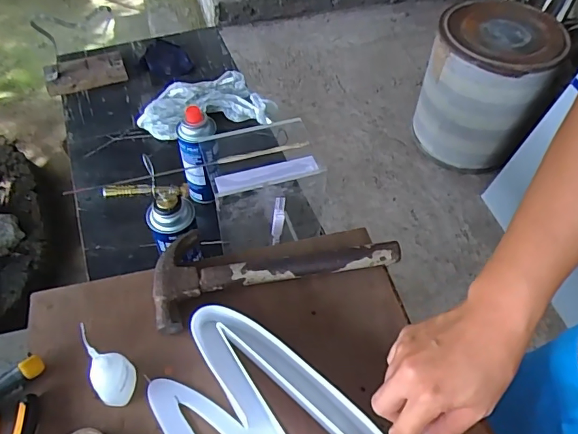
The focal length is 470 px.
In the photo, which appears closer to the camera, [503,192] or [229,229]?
[229,229]

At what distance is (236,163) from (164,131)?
1.253 feet

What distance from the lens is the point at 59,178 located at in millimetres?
1645

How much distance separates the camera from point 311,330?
53.0 cm

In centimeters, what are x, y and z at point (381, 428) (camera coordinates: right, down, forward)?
(8.6, 19.7, 43.3)

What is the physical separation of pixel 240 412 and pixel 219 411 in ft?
0.070

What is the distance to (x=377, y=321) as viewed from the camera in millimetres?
532

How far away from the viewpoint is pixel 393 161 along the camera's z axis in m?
1.763

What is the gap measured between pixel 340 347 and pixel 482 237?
1.167 metres

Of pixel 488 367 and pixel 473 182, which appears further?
pixel 473 182

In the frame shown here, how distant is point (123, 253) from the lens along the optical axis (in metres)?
0.798

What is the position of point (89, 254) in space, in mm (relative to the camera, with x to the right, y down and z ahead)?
(-343, 65, 800)

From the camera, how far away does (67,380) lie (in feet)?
1.616

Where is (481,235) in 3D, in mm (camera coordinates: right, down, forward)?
(633, 61, 1533)

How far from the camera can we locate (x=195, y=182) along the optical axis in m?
0.849

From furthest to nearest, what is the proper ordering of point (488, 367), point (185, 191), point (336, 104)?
point (336, 104) → point (185, 191) → point (488, 367)

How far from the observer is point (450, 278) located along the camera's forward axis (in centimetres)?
141.0

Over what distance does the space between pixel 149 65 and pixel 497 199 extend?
120.1 cm

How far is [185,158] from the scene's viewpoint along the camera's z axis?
0.795 m

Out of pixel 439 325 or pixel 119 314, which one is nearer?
pixel 439 325

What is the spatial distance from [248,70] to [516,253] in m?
1.816

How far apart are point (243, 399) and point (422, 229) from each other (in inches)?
47.01

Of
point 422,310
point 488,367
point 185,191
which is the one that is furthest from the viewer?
point 422,310
